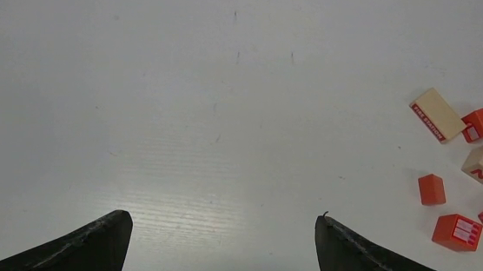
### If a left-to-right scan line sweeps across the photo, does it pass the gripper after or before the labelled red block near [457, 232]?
before

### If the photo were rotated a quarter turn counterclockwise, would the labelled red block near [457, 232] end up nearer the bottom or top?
top

